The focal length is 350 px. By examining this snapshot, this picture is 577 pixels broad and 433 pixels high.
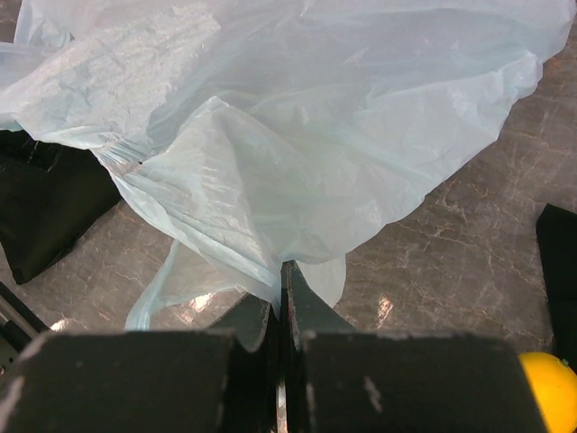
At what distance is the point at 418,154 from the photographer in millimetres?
189

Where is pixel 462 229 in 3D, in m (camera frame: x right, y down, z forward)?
(0.173, 0.012, 0.344)

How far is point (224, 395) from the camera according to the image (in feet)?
0.110

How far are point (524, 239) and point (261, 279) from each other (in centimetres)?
32.0

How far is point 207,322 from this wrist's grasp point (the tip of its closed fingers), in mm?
281

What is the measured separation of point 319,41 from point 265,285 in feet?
0.474

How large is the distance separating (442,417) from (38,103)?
20.1cm

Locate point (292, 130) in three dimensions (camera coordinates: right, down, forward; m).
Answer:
(0.003, -0.046, 0.185)

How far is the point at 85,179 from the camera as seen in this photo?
0.402m

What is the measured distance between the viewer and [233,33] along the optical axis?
185mm

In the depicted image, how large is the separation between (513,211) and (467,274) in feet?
0.243

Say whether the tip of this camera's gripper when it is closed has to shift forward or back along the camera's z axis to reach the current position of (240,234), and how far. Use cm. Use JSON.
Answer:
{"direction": "back", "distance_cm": 2.6}

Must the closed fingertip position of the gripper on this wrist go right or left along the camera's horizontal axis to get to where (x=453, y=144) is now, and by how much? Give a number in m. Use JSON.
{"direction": "right", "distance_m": 0.092}

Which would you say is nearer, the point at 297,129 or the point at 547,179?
the point at 297,129

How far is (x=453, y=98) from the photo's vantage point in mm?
192

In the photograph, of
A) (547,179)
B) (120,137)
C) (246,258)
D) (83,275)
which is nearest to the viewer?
(246,258)

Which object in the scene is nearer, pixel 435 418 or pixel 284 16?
pixel 435 418

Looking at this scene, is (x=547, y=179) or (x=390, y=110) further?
(x=547, y=179)

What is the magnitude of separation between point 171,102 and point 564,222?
341 millimetres

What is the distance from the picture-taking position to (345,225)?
0.588 feet

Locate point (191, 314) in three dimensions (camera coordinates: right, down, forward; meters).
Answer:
(-0.109, 0.111, 0.402)

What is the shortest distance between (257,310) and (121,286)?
15.32 inches

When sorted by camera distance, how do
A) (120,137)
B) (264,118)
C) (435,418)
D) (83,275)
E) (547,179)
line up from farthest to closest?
1. (83,275)
2. (547,179)
3. (264,118)
4. (120,137)
5. (435,418)

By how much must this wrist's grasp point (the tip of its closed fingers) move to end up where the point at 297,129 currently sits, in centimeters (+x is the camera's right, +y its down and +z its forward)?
(0.7, -6.7, 3.6)

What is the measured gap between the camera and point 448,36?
7.63 inches

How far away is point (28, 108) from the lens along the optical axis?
164mm

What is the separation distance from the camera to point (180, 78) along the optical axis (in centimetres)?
17.8
